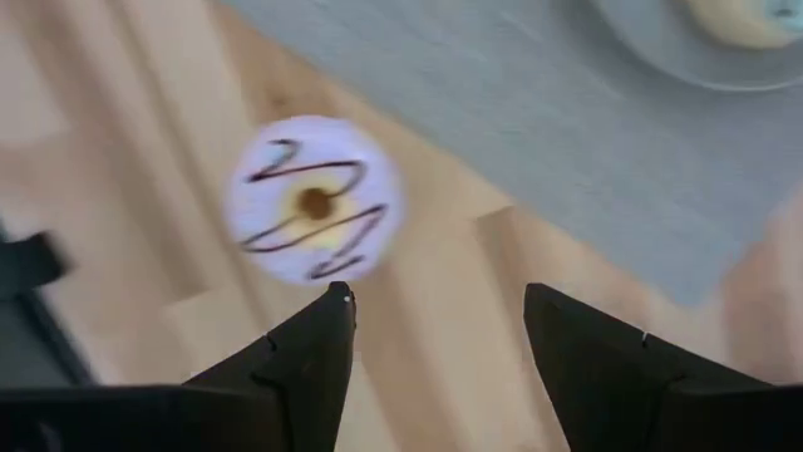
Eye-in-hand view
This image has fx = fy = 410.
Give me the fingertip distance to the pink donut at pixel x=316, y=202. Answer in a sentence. The pink donut at pixel x=316, y=202 sits 96 mm from the gripper's fingertips.
